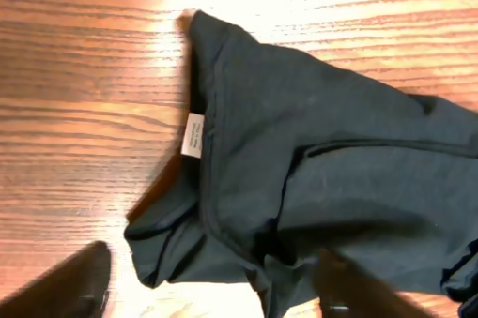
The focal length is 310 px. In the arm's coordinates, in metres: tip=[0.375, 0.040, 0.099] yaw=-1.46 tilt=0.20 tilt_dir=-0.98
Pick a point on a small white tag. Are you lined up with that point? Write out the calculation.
Small white tag: at (193, 132)
Where the gripper would land: (184, 143)
Offset right in the picture ≈ 0.006 m
Offset up in the picture ≈ 0.007 m
Picture right, in the arm's axes = (cos(yaw), sin(yaw)) = (cos(-1.46), sin(-1.46)) = (0.111, -0.994)
Picture up, in the arm's axes = (-sin(yaw), cos(yaw)) = (0.994, 0.111)
Move = offset right × picture right + offset up × picture up = 0.006 × (0.111, -0.994) + 0.007 × (0.994, 0.111) = (0.008, -0.005) m
Target = tip + move = (0.375, 0.040) + (0.008, -0.005) = (0.383, 0.035) m
Length of the move = √(0.008² + (-0.005)²) = 0.009 m
Lined up (within 0.02 m)? 0.009 < 0.02, so yes
